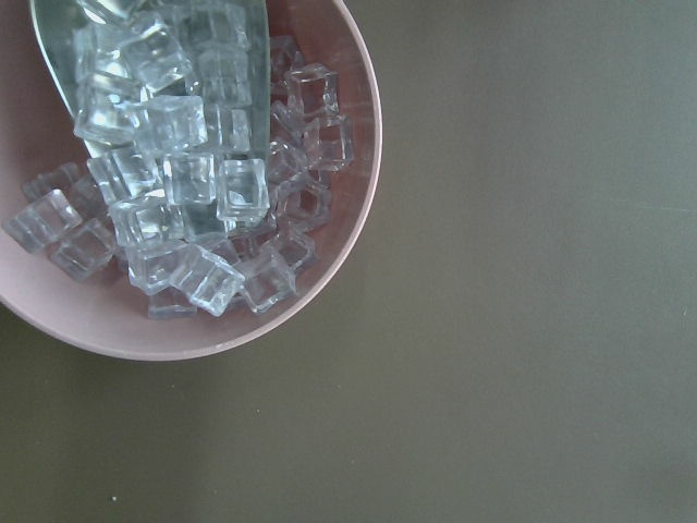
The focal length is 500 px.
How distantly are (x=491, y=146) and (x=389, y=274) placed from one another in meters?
0.103

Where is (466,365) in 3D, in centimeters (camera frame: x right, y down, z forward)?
(7.6, 6.9, 32.7)

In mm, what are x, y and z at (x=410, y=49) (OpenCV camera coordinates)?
(37, -130, 311)

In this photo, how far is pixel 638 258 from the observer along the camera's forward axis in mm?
325

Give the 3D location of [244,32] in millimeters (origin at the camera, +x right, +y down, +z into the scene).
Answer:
(-47, -102, 225)

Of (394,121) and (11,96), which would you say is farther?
(394,121)

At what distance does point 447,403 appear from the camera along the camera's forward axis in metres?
0.328

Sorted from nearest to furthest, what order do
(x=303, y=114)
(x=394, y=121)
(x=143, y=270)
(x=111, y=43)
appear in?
1. (x=111, y=43)
2. (x=143, y=270)
3. (x=303, y=114)
4. (x=394, y=121)

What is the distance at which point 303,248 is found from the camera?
25.7cm

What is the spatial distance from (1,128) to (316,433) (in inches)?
9.72

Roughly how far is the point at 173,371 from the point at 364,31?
0.244m

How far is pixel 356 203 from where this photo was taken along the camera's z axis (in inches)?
9.35

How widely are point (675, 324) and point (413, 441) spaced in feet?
0.618

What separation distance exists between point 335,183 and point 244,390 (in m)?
0.147

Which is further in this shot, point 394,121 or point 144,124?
point 394,121

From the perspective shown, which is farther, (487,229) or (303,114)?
(487,229)

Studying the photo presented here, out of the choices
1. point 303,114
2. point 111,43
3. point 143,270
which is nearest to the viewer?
point 111,43

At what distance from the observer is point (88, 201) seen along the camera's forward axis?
26.3 centimetres

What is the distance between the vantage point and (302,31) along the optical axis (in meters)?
0.259

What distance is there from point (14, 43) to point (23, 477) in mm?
264

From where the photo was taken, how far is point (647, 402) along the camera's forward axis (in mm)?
332

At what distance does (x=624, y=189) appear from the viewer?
32.1 centimetres

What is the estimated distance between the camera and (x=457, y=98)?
314 millimetres
